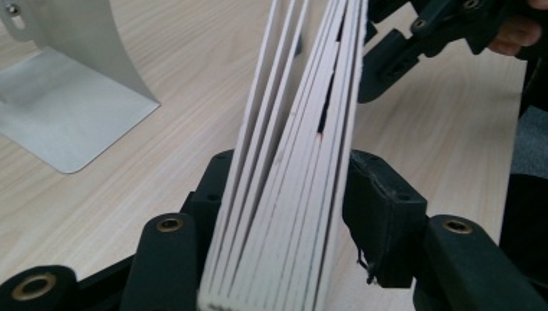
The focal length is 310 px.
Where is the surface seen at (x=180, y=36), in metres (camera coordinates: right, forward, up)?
(-0.093, 0.309, 0.118)

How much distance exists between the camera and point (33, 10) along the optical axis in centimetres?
25.3

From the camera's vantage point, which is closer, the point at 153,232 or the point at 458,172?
the point at 153,232

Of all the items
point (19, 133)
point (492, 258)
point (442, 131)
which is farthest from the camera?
point (442, 131)

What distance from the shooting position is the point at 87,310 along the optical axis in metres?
0.059

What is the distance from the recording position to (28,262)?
16.3 centimetres

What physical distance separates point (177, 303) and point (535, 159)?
171.4 cm

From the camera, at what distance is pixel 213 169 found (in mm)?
91

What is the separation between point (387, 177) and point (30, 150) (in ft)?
0.756

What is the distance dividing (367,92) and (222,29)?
0.662ft

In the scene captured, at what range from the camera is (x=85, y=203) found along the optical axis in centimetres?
18.7

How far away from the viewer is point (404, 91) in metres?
0.284

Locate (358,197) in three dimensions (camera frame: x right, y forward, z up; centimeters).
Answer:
(2.5, 9.3, -1.3)

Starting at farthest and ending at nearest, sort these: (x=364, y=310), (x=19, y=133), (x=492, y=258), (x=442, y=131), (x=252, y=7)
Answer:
(x=252, y=7) > (x=442, y=131) > (x=19, y=133) > (x=364, y=310) > (x=492, y=258)

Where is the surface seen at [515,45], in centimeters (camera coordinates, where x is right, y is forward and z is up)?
(14.4, 18.8, 6.6)

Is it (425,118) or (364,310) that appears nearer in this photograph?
(364,310)

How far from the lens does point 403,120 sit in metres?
0.260

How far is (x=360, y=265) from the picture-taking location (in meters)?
0.177

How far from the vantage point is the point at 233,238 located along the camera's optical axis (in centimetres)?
6.7

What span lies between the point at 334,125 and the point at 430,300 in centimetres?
4.5

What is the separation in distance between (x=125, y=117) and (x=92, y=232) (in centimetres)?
9.3

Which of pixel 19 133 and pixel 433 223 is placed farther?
pixel 19 133

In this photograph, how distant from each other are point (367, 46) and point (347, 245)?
21.8 centimetres
